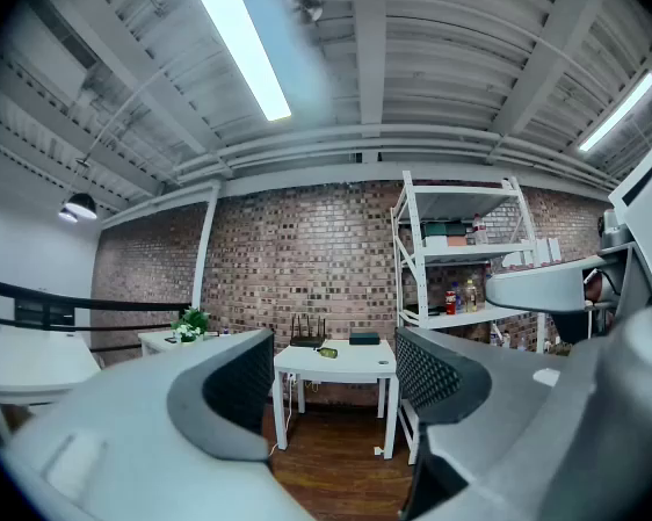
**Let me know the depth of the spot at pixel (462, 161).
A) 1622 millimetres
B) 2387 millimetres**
A)

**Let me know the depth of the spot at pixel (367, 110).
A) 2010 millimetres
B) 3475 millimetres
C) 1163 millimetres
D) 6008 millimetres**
C)

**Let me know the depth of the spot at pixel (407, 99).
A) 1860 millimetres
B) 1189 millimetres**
B)

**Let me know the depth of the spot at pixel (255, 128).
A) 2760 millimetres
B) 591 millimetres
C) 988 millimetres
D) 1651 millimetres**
D)

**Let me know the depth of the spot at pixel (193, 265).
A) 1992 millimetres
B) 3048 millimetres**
A)

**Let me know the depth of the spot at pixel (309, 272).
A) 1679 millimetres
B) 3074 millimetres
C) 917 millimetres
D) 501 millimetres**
A)

